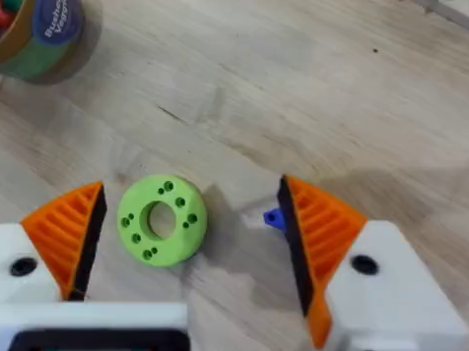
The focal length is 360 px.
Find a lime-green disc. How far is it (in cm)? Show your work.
Position in the image: (160, 188)
Edge pixels: (162, 175), (162, 265)
Size in the image = 265 - 175 = 90 px
Real size: about 8.6 cm
Distance from the camera = focal length * real size / size in the image = 360 * 8.6 / 90 = 34.4 cm
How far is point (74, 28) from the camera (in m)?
0.378
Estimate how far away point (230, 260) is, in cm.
34.2
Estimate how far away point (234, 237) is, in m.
0.341
